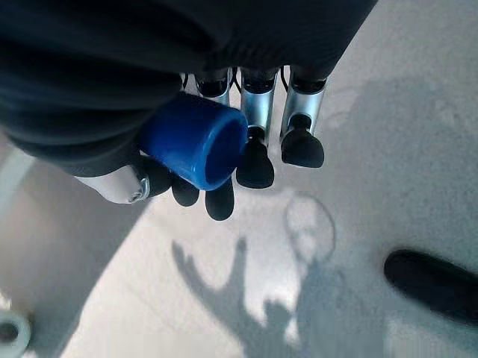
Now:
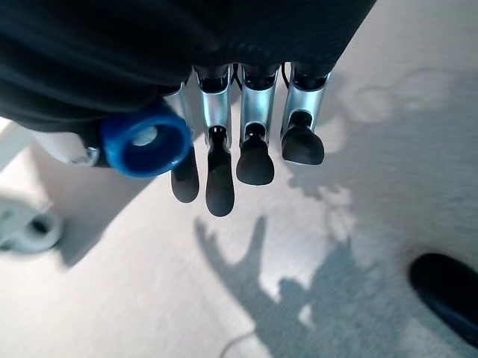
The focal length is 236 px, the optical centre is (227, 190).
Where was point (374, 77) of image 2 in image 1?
hidden
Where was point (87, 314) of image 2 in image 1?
out of view
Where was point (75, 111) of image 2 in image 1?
on the gripper
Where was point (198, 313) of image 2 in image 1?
out of view
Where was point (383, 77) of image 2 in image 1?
hidden
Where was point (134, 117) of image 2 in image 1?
on the gripper
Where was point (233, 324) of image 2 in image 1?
out of view
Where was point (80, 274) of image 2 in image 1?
out of view
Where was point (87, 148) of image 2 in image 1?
on the gripper
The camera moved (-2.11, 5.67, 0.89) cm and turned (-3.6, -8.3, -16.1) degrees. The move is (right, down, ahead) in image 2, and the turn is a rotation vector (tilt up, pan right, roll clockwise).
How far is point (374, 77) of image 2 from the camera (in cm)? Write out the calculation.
In image 1: hidden, so can't triangulate
Depth ≈ 38.2 cm
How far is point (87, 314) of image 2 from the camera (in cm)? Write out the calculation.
In image 1: out of view, so can't triangulate
Depth ≈ 43.5 cm
